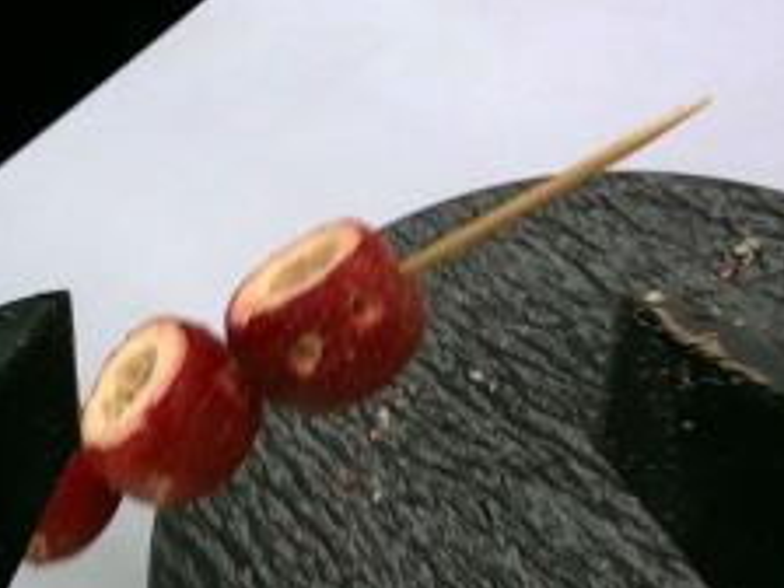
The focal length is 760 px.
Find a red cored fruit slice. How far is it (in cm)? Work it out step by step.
Position in the image: (327, 316)
Endpoints: (282, 249), (369, 393)
Size in pixels = sqrt((369 - 282)^2 + (393 - 249)^2) = 168 px
Actual size: about 2.3 cm
Distance = focal length * actual size / size in pixels = 760 * 2.3 / 168 = 10.4 cm
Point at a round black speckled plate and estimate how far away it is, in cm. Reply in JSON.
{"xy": [425, 572], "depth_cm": 18.8}
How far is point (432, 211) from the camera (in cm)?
25.7
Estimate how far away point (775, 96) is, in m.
0.27
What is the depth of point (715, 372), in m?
0.08
